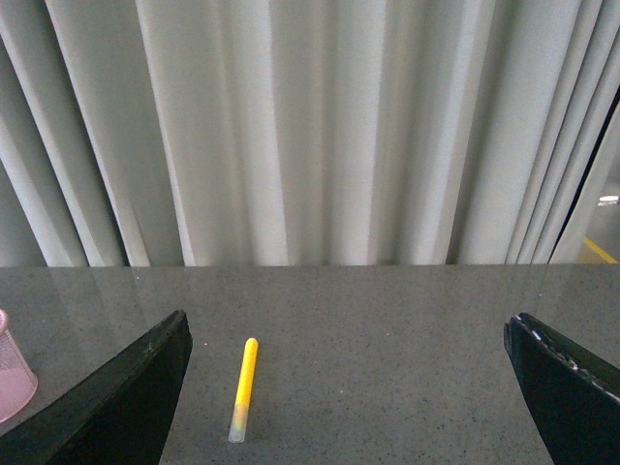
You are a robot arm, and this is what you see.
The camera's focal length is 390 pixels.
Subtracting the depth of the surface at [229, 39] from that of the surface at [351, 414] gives -12.4 centimeters.
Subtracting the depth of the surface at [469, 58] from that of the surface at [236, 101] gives 9.0 centimeters.
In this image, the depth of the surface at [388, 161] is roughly 61.8 centimeters.
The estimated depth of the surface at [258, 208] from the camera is 64.9 centimeters.
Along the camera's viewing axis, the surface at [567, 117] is 52.8 centimeters out.
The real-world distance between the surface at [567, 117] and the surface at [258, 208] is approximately 47.3 centimeters.
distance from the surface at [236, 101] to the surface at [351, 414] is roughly 45.4 centimeters
